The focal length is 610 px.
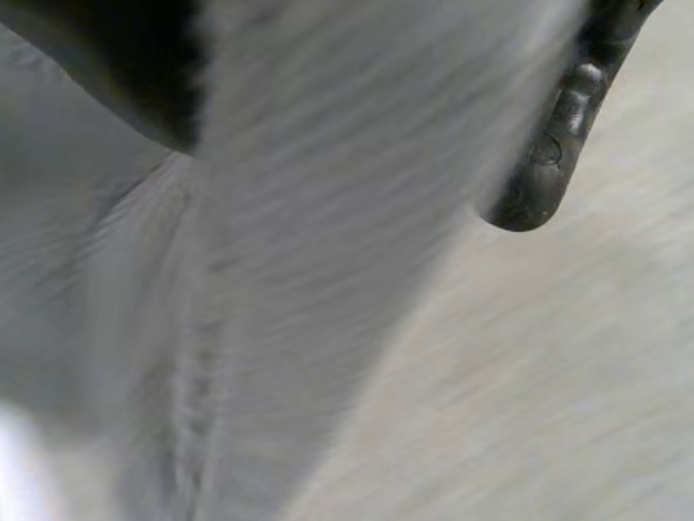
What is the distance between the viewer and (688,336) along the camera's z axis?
0.55 metres

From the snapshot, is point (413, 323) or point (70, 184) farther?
point (413, 323)

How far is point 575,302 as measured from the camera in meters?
0.55

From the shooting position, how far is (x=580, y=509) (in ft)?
1.74

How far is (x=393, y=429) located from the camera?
1.763 feet

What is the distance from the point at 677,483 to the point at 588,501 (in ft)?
0.26

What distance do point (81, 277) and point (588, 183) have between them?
43.6 centimetres

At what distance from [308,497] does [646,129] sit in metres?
0.45

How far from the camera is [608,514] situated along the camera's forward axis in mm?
529

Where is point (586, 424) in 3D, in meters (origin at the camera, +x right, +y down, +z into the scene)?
(0.206, 0.141, 0.537)

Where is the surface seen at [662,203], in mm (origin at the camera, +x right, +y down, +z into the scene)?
(285, -52, 557)

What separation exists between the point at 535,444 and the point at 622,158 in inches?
10.58

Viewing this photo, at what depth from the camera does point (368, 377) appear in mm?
539

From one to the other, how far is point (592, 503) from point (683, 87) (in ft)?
1.26

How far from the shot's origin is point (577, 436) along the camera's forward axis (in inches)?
21.11

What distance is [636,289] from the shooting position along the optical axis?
549 mm

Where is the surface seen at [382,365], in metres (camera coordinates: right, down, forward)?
(0.031, 0.092, 0.542)

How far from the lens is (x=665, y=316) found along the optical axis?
0.55 metres

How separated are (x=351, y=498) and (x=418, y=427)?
3.26 inches

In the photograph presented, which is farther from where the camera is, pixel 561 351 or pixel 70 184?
pixel 561 351

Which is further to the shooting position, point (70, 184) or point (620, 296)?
point (620, 296)
